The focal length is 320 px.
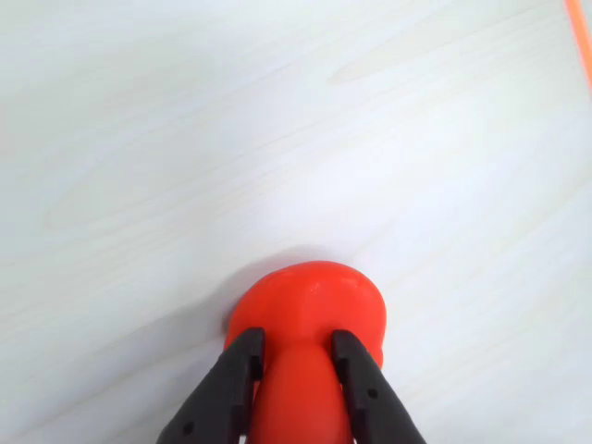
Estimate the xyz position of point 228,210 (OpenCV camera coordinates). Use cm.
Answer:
(-1.9, -1.5, 14.6)

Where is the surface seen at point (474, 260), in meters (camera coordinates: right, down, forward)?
(0.108, 0.009, 0.170)

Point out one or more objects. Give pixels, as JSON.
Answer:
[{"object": "rounded red rubbery duck", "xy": [310, 304]}]

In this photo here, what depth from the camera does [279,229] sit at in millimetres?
150

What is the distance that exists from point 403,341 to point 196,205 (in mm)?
118

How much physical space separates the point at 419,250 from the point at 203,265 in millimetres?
108

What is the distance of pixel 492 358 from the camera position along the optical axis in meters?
0.166

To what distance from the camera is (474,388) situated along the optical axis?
0.530ft

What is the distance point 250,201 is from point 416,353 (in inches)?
4.32

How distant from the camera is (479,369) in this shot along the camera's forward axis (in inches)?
6.43

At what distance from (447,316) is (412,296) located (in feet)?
0.072

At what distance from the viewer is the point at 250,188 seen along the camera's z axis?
0.488 feet

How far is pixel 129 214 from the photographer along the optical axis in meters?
0.138

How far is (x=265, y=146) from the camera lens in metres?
0.151

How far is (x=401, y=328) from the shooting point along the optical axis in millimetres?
157
